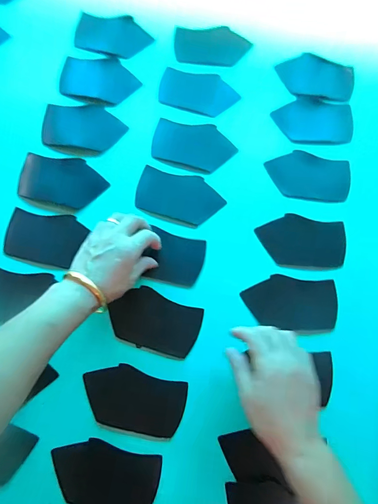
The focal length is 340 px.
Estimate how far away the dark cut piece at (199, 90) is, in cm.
55.3
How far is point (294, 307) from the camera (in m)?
0.467
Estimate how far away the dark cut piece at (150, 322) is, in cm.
45.7
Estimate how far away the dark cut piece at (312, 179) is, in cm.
52.2
